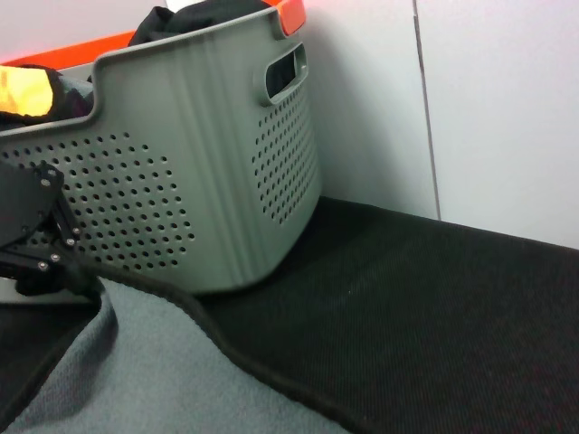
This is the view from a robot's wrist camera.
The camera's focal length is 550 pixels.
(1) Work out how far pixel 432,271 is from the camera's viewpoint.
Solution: 39.8cm.
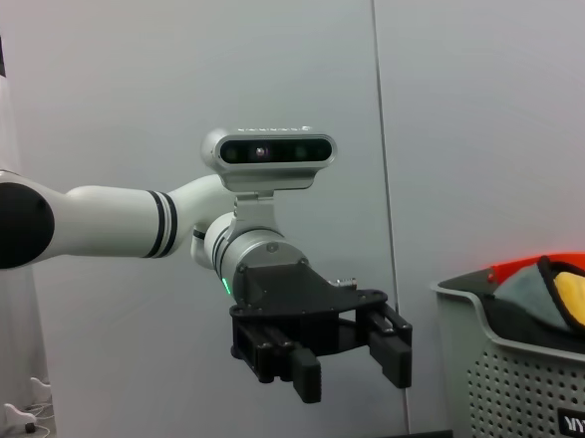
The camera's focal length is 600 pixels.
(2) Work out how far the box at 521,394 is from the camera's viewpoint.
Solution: 49.4cm.
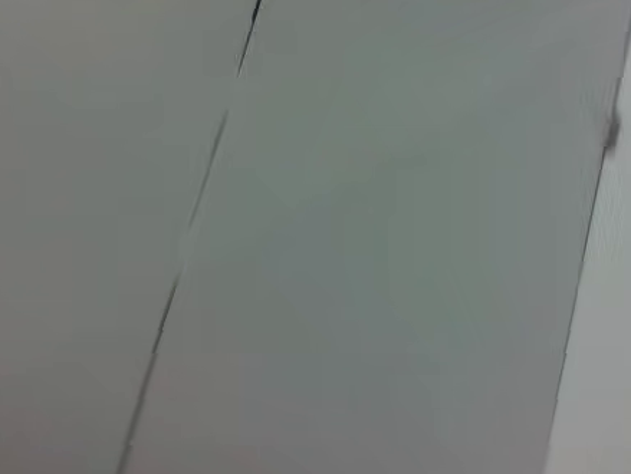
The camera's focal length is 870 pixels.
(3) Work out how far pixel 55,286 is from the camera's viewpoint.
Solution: 71.1cm.
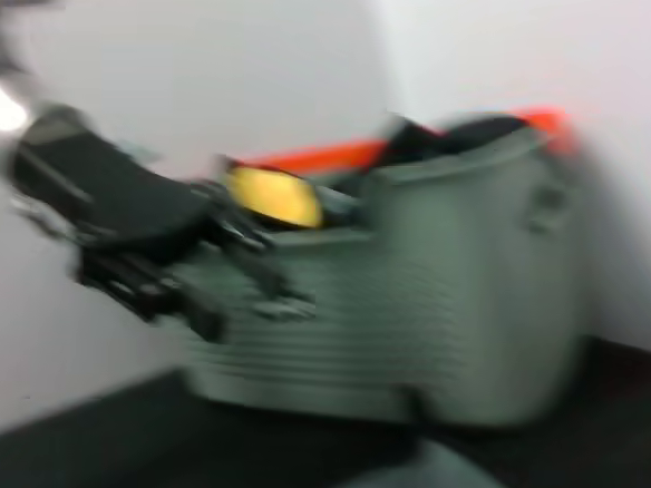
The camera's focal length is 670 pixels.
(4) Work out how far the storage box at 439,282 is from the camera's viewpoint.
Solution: 46.3cm.
